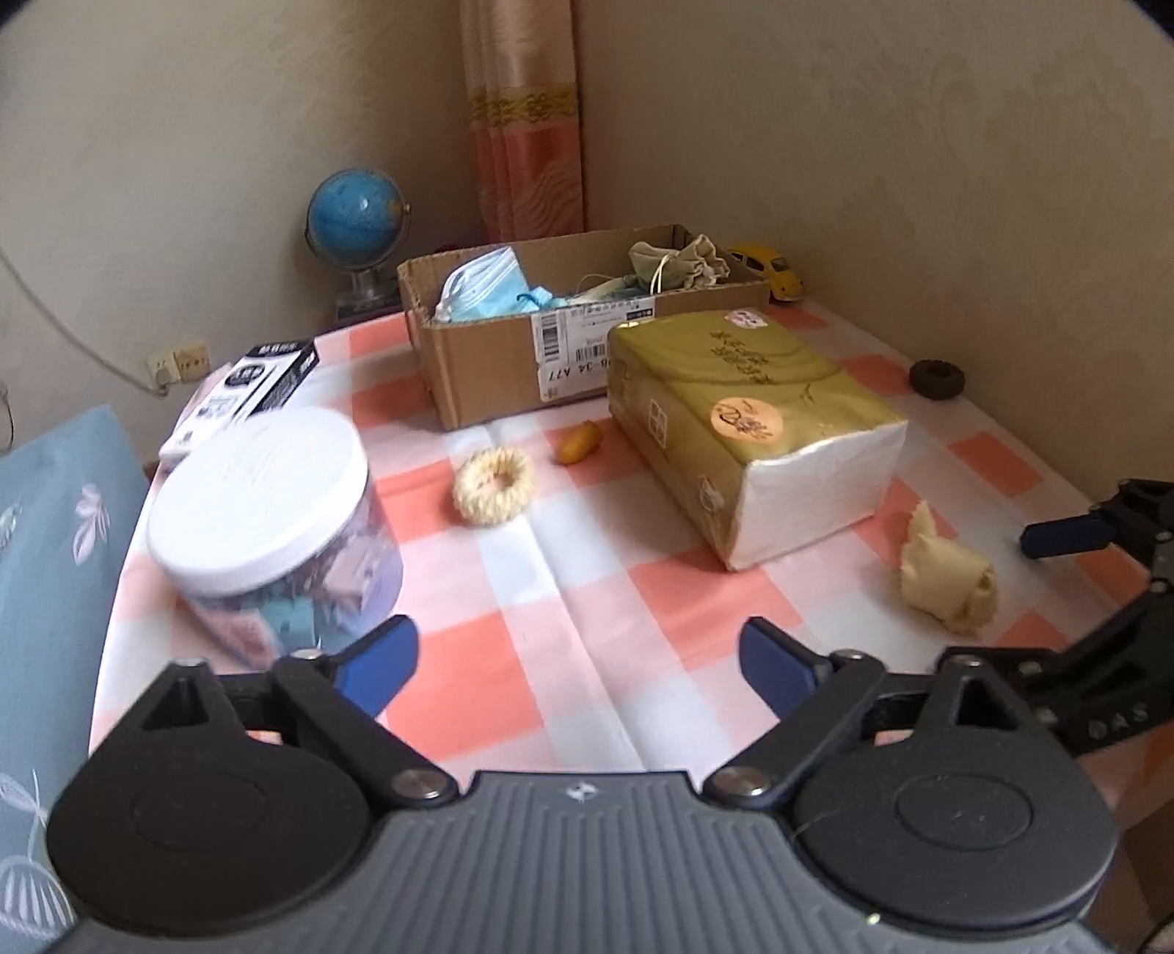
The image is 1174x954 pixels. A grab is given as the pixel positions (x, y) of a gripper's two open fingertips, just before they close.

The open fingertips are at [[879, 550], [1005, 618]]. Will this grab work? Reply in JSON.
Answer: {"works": true}

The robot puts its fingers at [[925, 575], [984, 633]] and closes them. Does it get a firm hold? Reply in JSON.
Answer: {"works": false, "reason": "finger_hits_object"}

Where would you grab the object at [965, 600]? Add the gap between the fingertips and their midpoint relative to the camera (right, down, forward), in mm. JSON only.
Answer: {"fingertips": [[852, 572], [1018, 616]], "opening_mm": 89, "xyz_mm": [157, 44, 198]}

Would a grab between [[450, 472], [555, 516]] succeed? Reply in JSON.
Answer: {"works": true}

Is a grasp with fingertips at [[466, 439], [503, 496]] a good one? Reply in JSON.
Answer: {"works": false, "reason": "blocked"}

